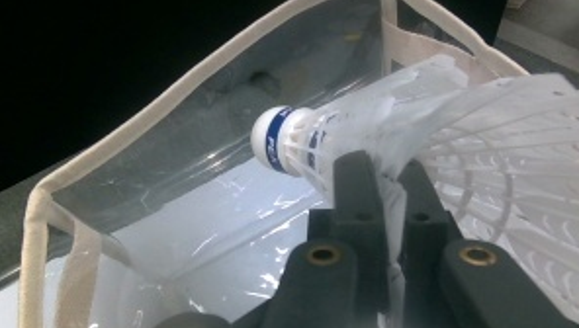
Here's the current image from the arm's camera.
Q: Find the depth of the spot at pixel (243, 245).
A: The camera is separated from the spot at pixel (243, 245) by 0.396m.
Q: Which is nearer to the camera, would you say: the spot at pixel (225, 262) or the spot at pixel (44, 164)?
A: Between the spot at pixel (225, 262) and the spot at pixel (44, 164), the one closer to the camera is the spot at pixel (225, 262).
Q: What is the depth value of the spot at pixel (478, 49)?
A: The spot at pixel (478, 49) lies at roughly 0.207m from the camera.
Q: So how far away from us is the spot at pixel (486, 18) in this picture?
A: Looking through the camera, the spot at pixel (486, 18) is about 1.173m away.
